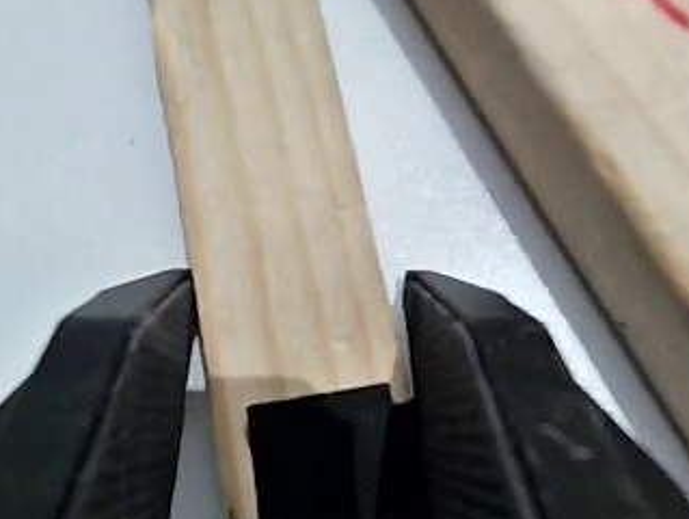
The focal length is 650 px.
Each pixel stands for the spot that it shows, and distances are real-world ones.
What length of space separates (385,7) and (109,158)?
0.057 m

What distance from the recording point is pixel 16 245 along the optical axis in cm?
10.5

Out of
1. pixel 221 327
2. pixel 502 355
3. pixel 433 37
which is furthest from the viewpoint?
pixel 433 37

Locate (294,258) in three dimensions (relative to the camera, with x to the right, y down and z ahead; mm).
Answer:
(-8, 0, 97)

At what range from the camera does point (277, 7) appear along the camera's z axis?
0.113 meters

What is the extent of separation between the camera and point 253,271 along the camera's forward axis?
9.7 cm

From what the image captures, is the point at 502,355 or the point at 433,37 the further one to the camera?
the point at 433,37

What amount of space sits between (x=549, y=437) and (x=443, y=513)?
0.022 metres

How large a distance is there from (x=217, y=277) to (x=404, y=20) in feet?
0.198

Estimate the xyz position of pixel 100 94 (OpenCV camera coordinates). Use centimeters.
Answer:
(-4.2, -2.8, 11.1)

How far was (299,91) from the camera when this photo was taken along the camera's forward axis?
10.8 centimetres

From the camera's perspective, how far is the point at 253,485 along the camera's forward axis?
9.0 cm

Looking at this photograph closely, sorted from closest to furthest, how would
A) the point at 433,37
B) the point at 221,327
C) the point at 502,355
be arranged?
the point at 502,355, the point at 221,327, the point at 433,37

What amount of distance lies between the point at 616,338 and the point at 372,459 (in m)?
0.043

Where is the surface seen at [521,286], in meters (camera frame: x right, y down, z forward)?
(0.028, 0.004, 0.107)

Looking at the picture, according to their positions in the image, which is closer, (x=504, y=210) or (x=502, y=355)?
(x=502, y=355)

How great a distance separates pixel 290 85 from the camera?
0.109 metres

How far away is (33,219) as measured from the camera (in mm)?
106

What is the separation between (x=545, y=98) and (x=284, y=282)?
0.153 ft

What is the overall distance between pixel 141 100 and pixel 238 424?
5.8cm

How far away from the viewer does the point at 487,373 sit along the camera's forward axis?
0.068 meters

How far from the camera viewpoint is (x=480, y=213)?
11.1 centimetres

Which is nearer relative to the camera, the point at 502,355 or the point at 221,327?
the point at 502,355
